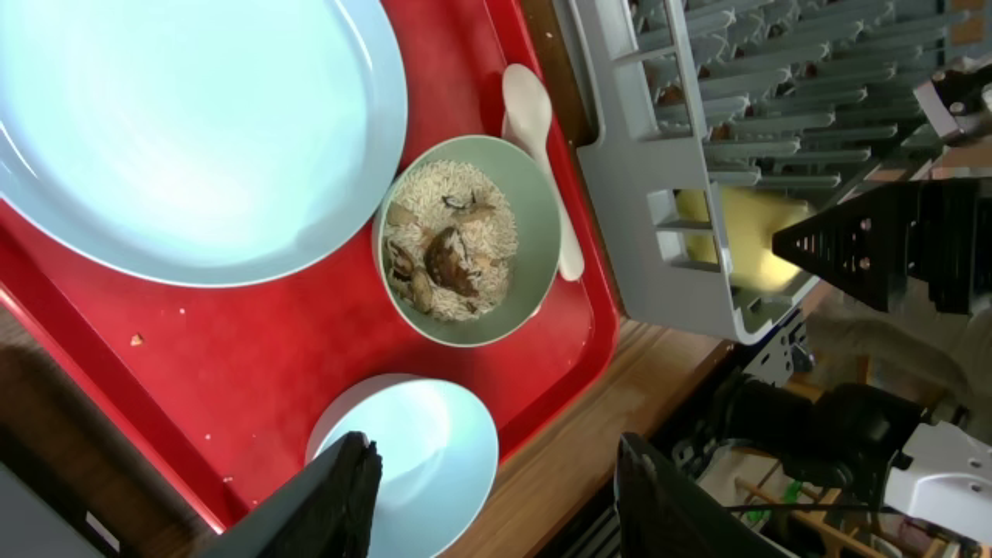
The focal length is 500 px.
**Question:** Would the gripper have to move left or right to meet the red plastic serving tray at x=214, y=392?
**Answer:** left

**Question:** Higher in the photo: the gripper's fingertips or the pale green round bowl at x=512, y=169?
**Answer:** the pale green round bowl at x=512, y=169

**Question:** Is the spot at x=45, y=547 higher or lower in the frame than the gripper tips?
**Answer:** lower

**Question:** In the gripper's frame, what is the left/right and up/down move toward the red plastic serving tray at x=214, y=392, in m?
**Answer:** left: 0.15, down: 0.10

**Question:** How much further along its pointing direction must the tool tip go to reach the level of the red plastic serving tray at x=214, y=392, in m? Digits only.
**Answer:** 0.14

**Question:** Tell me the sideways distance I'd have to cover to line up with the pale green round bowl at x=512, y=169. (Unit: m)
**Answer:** right: 0.01

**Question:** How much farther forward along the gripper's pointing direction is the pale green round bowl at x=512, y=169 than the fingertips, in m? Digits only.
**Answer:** 0.24

